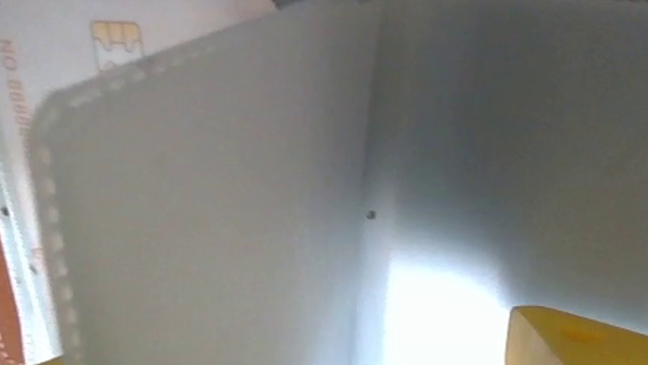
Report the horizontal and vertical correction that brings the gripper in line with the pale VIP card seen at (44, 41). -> Left 5.6 centimeters / up 4.1 centimeters.
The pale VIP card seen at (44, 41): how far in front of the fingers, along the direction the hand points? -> 2.6 centimeters.
